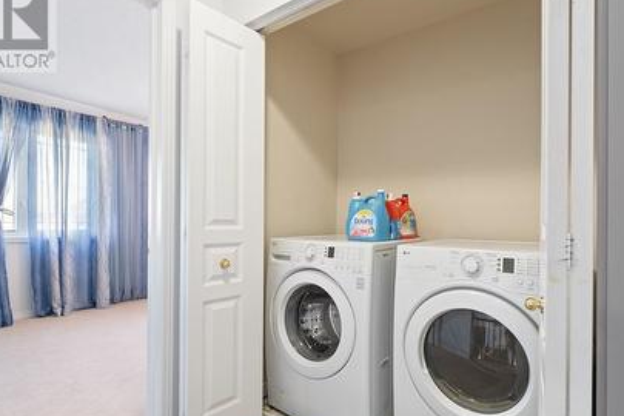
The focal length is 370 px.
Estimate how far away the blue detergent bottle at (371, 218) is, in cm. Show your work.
Opposite edges: (379, 190), (379, 241)
Real size ~ 25.8 cm
Size in pixels = 241 - 190 = 51 px
Depth = focal length * real size / size in pixels = 370 * 25.8 / 51 = 187.2 cm
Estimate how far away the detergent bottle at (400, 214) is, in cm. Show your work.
Opposite edges: (401, 194), (410, 239)
Real size ~ 25.2 cm
Size in pixels = sqrt((410 - 401)**2 + (239 - 194)**2) = 46 px
Depth = focal length * real size / size in pixels = 370 * 25.2 / 46 = 202.7 cm
